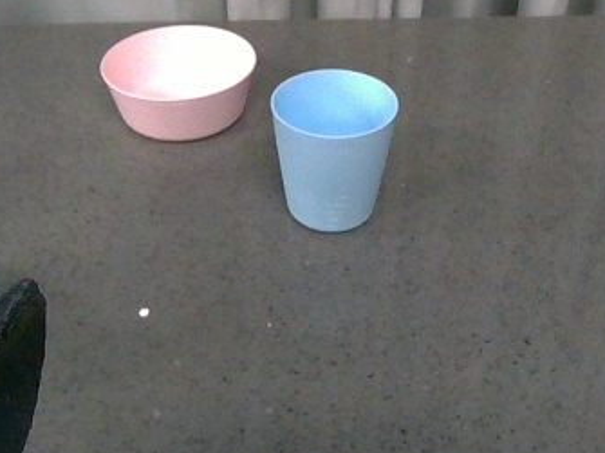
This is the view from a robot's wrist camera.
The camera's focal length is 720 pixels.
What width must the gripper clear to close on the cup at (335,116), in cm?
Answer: That'd be about 6 cm.
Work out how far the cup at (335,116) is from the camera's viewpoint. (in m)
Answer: Maybe 0.47 m.
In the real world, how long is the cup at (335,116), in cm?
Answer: 10 cm.
